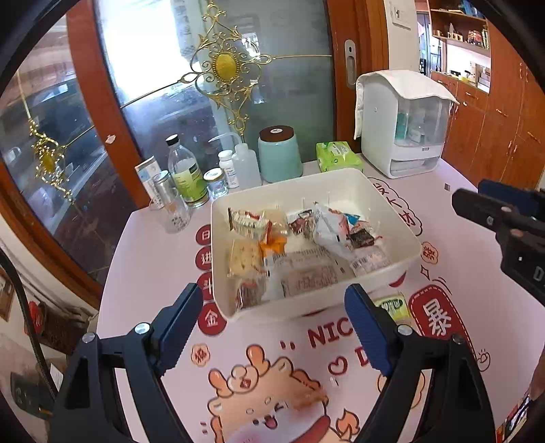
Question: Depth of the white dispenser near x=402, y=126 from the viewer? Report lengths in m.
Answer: Approximately 0.403 m.

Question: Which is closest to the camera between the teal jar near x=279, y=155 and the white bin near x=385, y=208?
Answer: Pretty sure it's the white bin.

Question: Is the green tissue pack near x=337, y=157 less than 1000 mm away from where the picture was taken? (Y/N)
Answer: Y

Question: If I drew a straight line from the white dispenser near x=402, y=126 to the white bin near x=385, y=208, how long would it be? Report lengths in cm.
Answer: Close to 26.3 cm.

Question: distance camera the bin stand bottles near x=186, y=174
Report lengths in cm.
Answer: I'd say 45.9 cm.

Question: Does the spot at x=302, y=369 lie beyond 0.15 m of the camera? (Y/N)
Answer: Y

